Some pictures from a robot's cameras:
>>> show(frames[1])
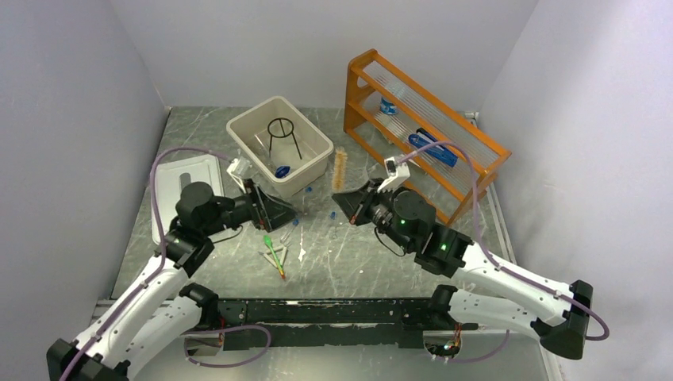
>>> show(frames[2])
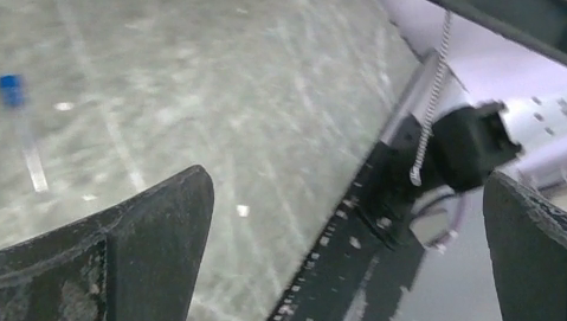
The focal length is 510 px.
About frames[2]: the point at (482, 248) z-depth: 27 in
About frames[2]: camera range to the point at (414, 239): 23 in
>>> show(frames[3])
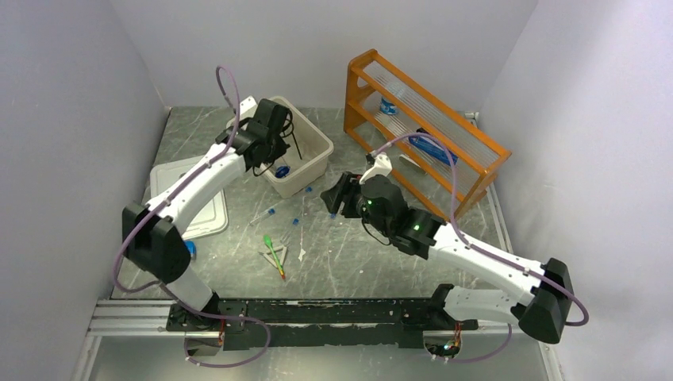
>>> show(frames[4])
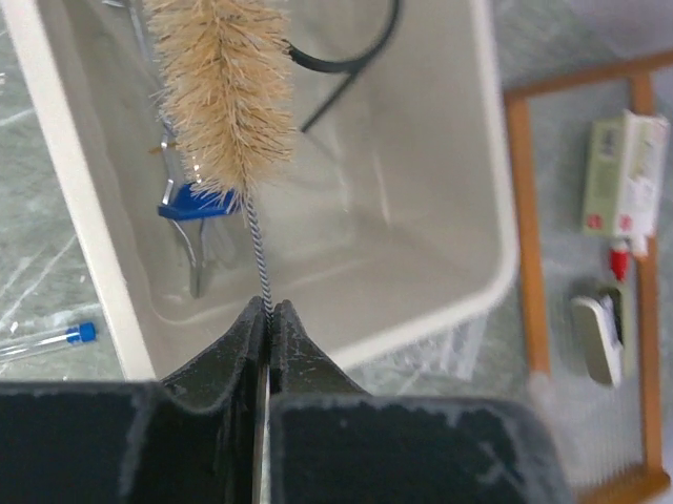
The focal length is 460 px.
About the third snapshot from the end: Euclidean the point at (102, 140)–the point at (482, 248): 20 in
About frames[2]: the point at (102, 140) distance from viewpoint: 16 in
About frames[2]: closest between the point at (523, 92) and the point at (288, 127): The point at (288, 127)
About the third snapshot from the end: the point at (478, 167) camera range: 19 in
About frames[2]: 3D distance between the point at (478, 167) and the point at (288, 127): 8 in
